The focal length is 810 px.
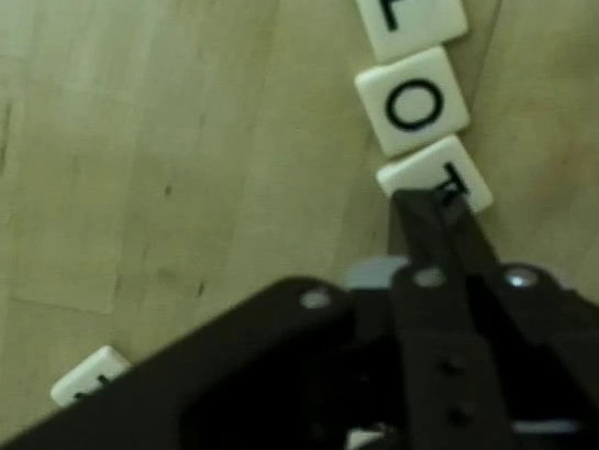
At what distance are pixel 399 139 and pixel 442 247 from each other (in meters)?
0.034

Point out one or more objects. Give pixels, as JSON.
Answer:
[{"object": "loose tile", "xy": [86, 376]}]

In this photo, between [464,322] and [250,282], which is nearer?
[464,322]

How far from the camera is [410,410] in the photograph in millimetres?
91

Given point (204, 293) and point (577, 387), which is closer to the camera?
point (577, 387)

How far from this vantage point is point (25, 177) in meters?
0.170

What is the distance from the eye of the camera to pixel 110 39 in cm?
15.7

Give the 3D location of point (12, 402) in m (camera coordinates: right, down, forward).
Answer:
(-0.069, 0.042, 0.195)

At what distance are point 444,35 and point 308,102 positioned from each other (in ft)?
0.099

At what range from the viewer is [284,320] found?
4.56 inches

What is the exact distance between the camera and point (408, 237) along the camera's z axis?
0.148 meters

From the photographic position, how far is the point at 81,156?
168 mm

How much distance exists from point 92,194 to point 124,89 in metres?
0.025

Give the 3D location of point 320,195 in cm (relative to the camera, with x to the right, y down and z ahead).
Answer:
(0.4, -0.7, 17.4)

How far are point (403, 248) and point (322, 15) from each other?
0.158ft

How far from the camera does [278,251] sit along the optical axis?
179 millimetres

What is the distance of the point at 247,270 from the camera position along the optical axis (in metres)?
0.181
